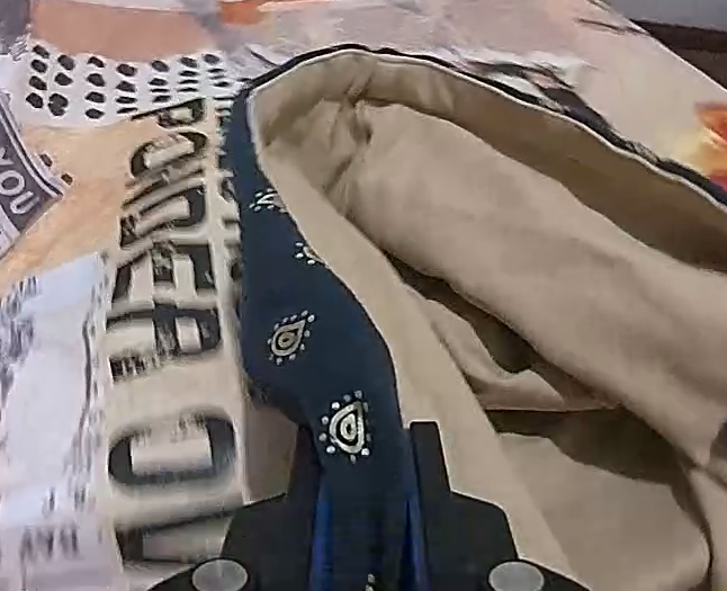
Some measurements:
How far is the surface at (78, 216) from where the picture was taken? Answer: 0.300 meters.
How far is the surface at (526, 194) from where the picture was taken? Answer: 0.193 meters.
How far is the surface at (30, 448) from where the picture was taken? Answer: 0.208 meters.
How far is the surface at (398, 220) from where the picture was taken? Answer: 0.187 meters.
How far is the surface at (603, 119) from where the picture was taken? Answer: 0.372 meters.
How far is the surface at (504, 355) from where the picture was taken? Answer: 0.185 meters.
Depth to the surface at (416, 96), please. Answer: 0.206 meters.
